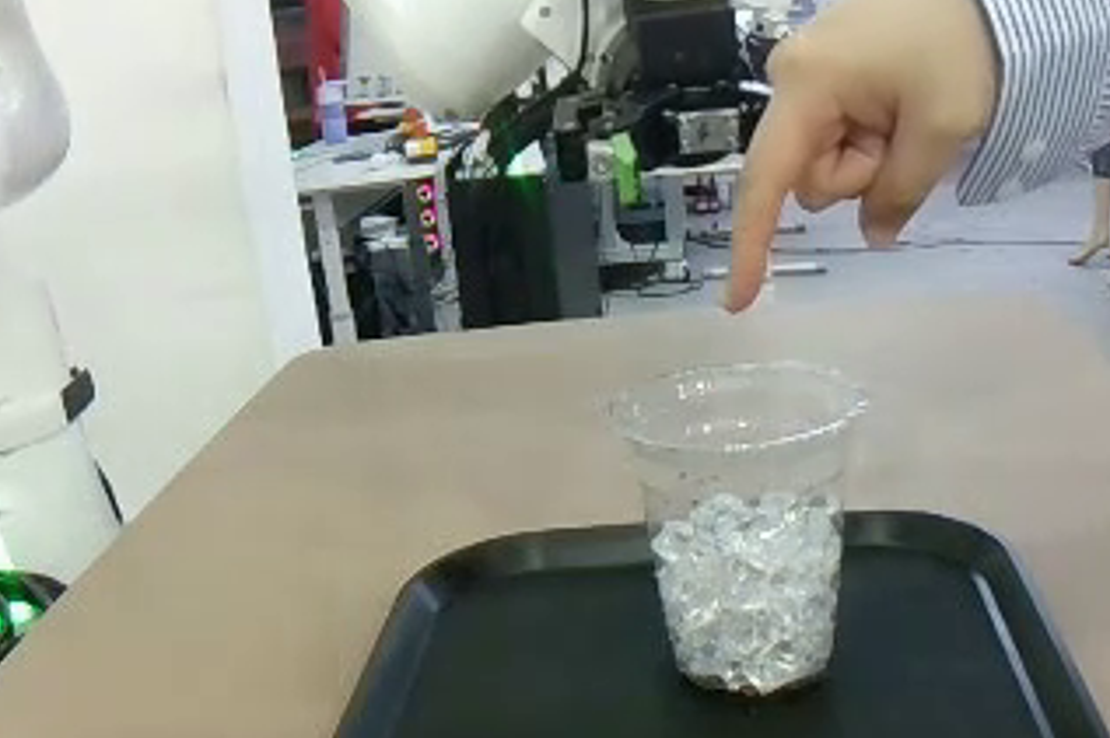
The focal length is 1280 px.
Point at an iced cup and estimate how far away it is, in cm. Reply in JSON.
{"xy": [740, 445], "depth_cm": 40.1}
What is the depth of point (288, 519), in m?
0.67
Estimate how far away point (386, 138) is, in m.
3.51
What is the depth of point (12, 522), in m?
0.82
